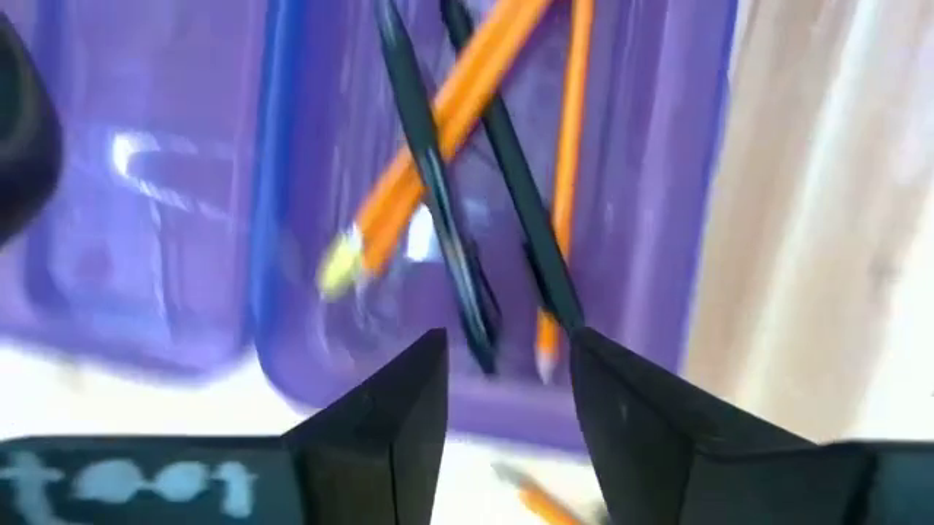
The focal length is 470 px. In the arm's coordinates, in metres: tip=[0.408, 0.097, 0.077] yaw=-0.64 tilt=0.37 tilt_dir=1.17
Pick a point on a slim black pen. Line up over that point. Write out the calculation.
Slim black pen: at (477, 305)
Spot straight below the gripper: (514, 316)
Error right in the image ≈ -0.014 m
Error up in the image ≈ 0.006 m
Image right, in the arm's axes = (cos(yaw), sin(yaw)) = (cos(-0.64), sin(-0.64)) = (0.802, -0.597)
Image up, in the arm's axes = (-sin(yaw), cos(yaw)) = (0.597, 0.802)
Move = error right · image right + error up · image up = -0.014 · (0.802, -0.597) + 0.006 · (0.597, 0.802) = (-0.008, 0.013) m
Target = tip + move = (0.408, 0.097) + (-0.008, 0.013) = (0.400, 0.110) m
Distance to move = √((-0.008)² + 0.013²) = 0.015 m
Lined up before the move (within 0.02 m)? 0.015 < 0.02, so yes
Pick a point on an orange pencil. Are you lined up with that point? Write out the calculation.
Orange pencil: at (549, 321)
Spot straight below the gripper: (514, 316)
Error right in the image ≈ 0.013 m
Error up in the image ≈ -0.002 m
Image right, in the arm's axes = (cos(yaw), sin(yaw)) = (cos(-0.64), sin(-0.64)) = (0.802, -0.597)
Image up, in the arm's axes = (-sin(yaw), cos(yaw)) = (0.597, 0.802)
Move = error right · image right + error up · image up = 0.013 · (0.802, -0.597) + (-0.002) · (0.597, 0.802) = (0.009, -0.009) m
Target = tip + move = (0.408, 0.097) + (0.009, -0.009) = (0.417, 0.088) m
Distance to move = √(0.009² + (-0.009)²) = 0.013 m
Lined up (within 0.02 m)? 0.013 < 0.02, so yes
